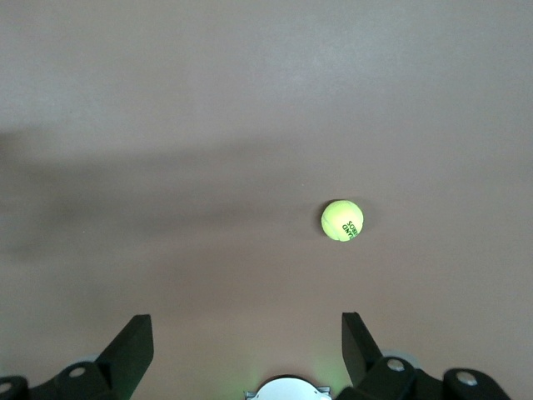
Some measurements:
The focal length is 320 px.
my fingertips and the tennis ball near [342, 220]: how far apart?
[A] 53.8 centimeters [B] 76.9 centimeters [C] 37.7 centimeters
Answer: C
